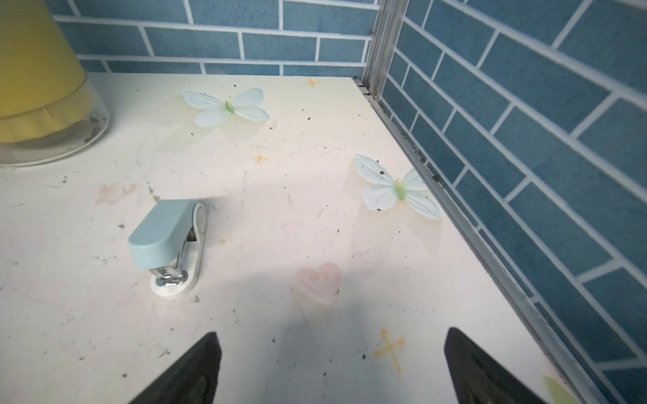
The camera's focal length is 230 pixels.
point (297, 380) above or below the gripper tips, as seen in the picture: below
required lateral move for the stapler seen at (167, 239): left
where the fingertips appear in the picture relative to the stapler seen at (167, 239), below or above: below
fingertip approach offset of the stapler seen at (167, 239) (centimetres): 4.9
